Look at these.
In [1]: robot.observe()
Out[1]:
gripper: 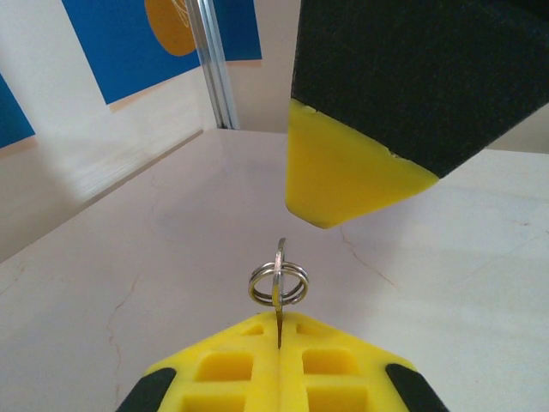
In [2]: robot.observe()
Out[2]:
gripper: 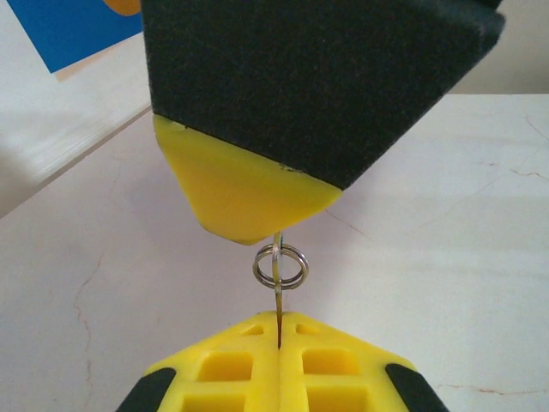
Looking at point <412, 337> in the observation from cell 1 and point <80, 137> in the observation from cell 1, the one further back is point <80, 137> in the observation from cell 1.
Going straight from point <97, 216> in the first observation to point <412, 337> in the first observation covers 46.6 centimetres.
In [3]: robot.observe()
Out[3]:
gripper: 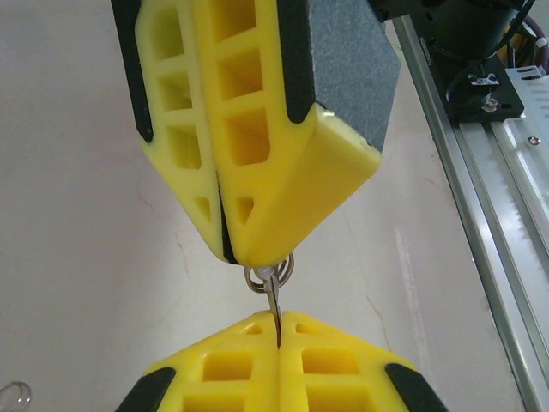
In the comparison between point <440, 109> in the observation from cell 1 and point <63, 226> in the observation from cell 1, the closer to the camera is point <440, 109> in the observation from cell 1.
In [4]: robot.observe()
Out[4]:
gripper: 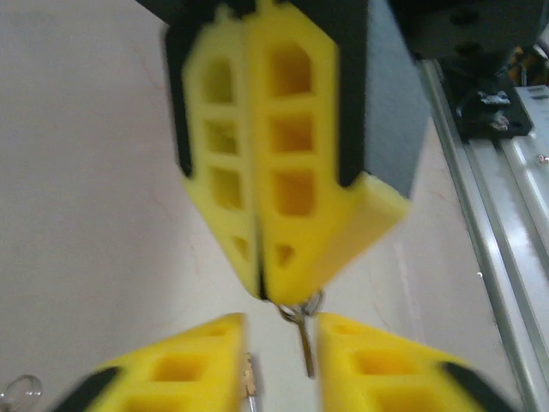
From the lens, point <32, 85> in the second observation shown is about 50.5 centimetres away.
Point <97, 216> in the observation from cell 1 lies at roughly 51.8 centimetres from the camera.
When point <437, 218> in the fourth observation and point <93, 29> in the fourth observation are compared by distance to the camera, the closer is point <437, 218> in the fourth observation.
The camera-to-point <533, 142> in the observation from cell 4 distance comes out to 32.3 centimetres.
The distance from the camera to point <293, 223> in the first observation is 43.0 centimetres.
